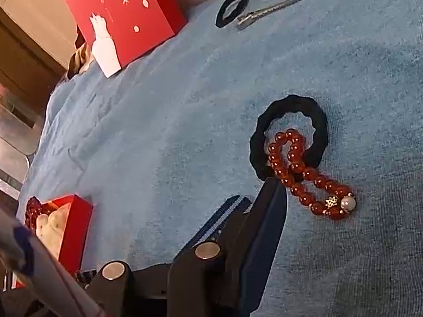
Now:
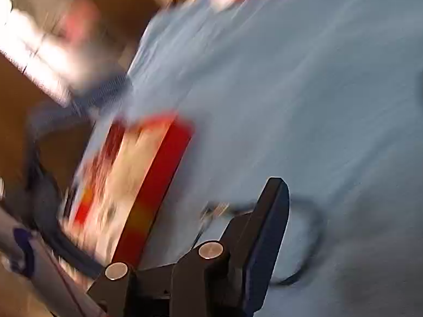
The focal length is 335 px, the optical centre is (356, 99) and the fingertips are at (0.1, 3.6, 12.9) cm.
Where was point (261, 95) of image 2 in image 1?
[137, 170]
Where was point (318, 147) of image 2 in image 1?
[180, 218]
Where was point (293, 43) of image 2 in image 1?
[158, 116]
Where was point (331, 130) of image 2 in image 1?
[188, 201]
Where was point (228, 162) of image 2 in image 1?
[119, 237]
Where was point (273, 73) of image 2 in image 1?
[144, 147]
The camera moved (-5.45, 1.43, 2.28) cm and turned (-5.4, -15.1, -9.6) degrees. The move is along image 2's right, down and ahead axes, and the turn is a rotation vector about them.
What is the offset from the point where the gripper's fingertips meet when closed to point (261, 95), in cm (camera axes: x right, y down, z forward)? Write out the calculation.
Match in image 1: (137, 170)
Lens distortion: too large to triangulate
Depth ≈ 30.1 cm
Right of the camera ≈ -8.7 cm
Down from the camera ≈ -0.3 cm
Offset = (right, down, depth) - fingertips = (-8.7, -0.3, 30.1) - (0.1, 3.6, 12.9) = (-8.8, -3.9, 17.2) cm
Between the fingers? no
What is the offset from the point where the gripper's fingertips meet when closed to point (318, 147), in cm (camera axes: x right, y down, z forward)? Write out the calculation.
Match in image 1: (180, 218)
Lens distortion: too large to triangulate
Depth ≈ 22.2 cm
Right of the camera = (x - centre x) * depth / focal length = (318 - 356) * 22.2 / 335 = -2.5 cm
Down from the camera = (y - centre y) * depth / focal length = (147 - 99) * 22.2 / 335 = 3.2 cm
Offset = (right, down, depth) - fingertips = (-2.5, 3.2, 22.2) - (0.1, 3.6, 12.9) = (-2.6, -0.4, 9.3) cm
Between the fingers? no
